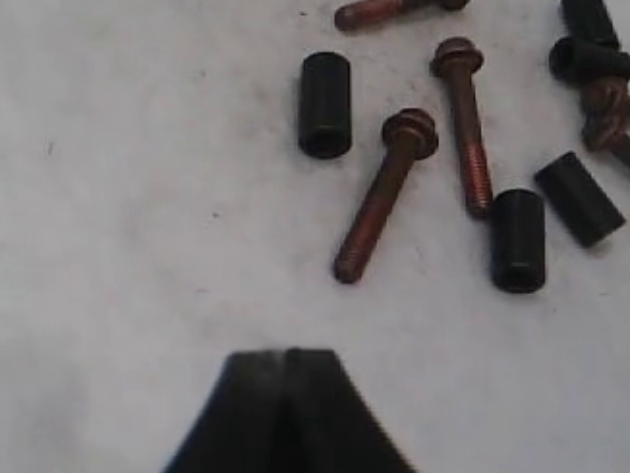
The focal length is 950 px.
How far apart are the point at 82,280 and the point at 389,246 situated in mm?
107

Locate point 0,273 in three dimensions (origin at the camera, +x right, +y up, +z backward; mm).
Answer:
(-80, -9, -241)

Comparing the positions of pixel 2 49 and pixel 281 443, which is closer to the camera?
pixel 281 443

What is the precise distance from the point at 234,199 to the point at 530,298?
0.114 m

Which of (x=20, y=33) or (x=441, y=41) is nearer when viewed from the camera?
(x=20, y=33)

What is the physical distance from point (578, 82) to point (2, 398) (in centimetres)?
28.5

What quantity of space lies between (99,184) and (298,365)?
16.9cm

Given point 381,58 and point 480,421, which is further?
point 381,58

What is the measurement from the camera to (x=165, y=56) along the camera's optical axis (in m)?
0.305

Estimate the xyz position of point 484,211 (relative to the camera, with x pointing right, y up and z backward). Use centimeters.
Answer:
(6.0, 0.9, -34.1)

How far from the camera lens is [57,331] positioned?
0.793ft

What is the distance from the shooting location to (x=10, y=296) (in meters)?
0.239

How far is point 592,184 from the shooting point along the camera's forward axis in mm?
361

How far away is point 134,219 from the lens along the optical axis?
0.883 ft

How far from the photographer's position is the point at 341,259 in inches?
11.68

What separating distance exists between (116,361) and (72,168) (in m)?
0.058

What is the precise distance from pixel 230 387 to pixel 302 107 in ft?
0.723

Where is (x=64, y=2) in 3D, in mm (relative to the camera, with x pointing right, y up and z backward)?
(-79, 74, -294)

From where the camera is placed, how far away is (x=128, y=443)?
23.8 cm

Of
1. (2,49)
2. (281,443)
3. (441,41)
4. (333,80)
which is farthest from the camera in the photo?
(441,41)

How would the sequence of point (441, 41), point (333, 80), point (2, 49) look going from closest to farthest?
point (2, 49), point (333, 80), point (441, 41)

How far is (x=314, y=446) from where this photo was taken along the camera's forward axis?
0.306ft

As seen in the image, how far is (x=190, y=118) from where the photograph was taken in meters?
0.297
